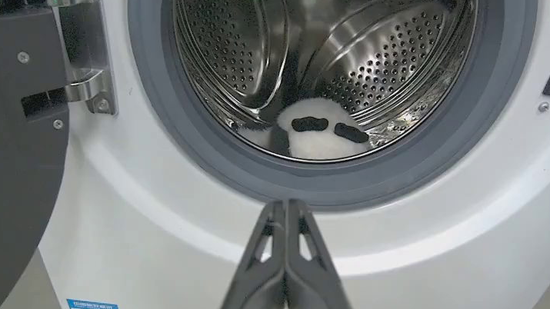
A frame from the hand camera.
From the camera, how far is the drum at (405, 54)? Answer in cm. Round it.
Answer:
Around 67 cm.
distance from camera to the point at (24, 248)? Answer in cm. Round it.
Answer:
Around 32 cm.
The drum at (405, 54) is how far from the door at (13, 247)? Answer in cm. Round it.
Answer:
Around 63 cm.
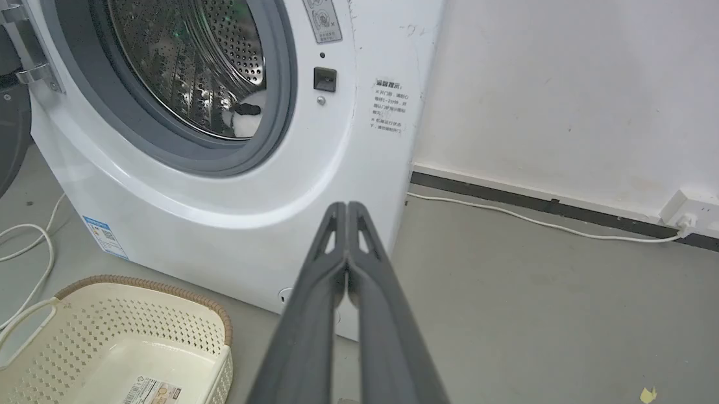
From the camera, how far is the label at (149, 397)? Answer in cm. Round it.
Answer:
Around 49 cm.
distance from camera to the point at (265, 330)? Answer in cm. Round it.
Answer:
Around 60 cm.
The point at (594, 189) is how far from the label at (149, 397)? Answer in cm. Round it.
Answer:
Around 105 cm.
